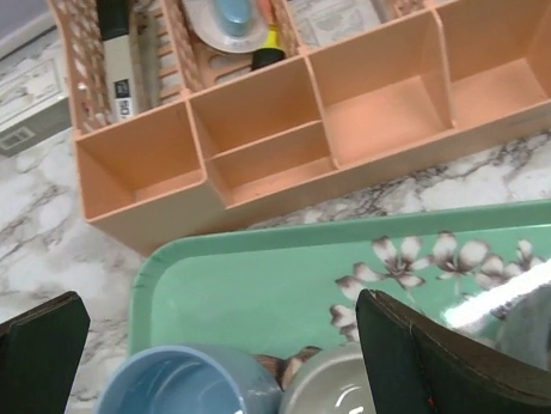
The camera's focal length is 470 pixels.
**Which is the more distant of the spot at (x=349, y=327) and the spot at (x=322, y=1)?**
the spot at (x=322, y=1)

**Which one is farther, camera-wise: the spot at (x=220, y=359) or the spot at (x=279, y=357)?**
the spot at (x=279, y=357)

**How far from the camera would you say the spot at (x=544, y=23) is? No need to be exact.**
33 centimetres

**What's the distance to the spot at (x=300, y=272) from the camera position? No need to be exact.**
34 centimetres

